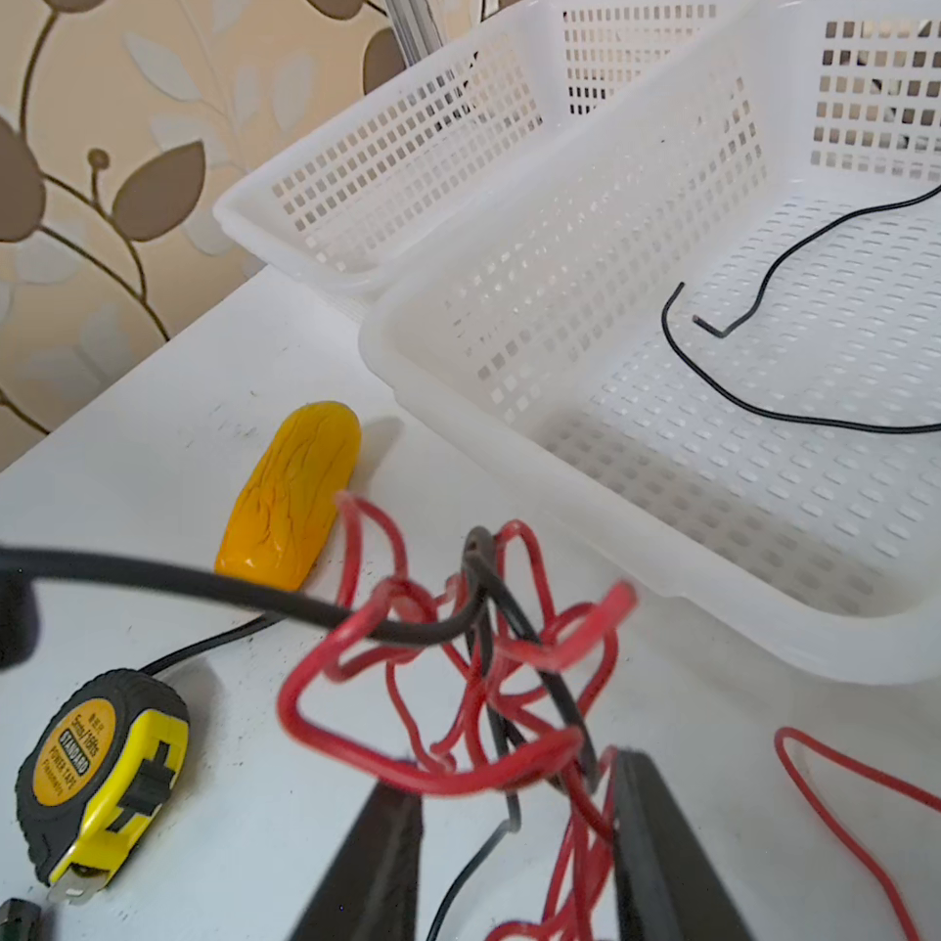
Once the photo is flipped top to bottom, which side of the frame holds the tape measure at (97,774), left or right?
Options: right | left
left
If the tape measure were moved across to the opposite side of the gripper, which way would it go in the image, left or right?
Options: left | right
right
